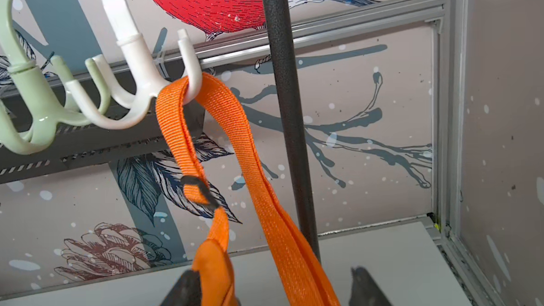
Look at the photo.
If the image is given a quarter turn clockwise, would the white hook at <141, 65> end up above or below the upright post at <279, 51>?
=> Above.
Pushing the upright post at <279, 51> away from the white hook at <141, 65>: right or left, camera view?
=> Right.
